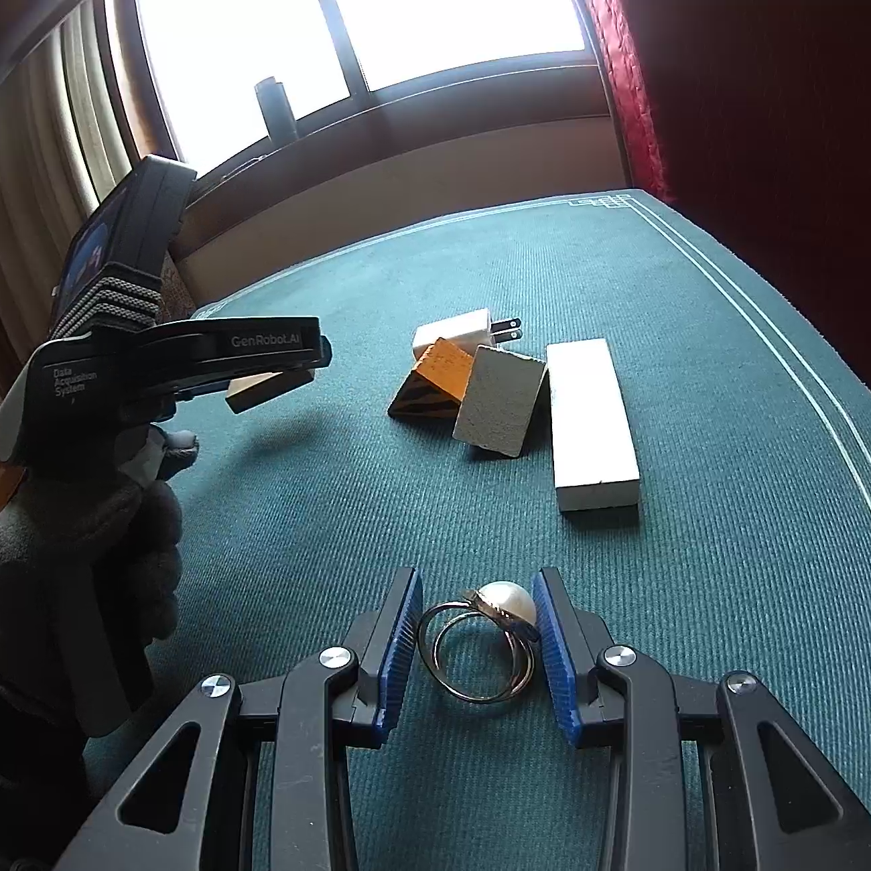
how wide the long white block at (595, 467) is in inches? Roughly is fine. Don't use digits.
One inch.
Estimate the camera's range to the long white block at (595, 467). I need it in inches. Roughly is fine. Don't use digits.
Five inches.
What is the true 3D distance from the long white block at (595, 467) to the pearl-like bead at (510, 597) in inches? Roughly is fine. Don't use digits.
Two inches.
